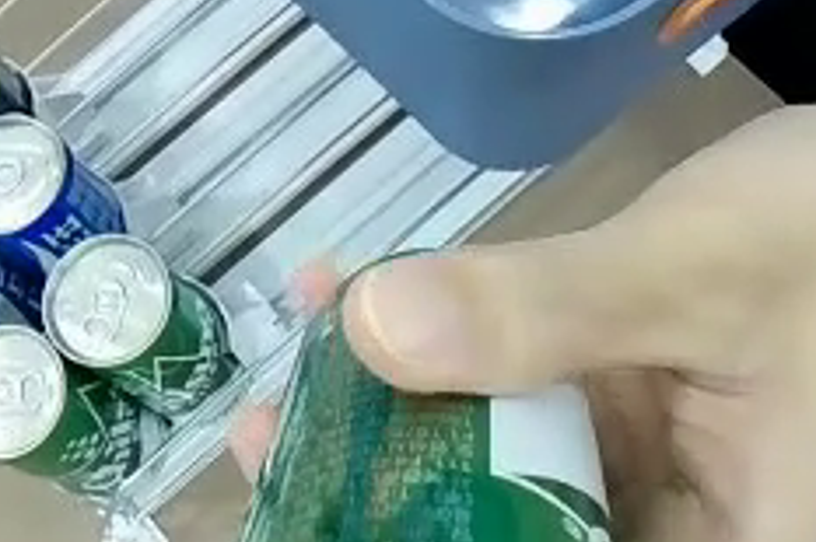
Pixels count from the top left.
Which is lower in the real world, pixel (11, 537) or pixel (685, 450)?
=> Pixel (11, 537)
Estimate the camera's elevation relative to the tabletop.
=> Approx. 56.9 cm
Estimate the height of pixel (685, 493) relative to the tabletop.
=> Approx. 32.9 cm
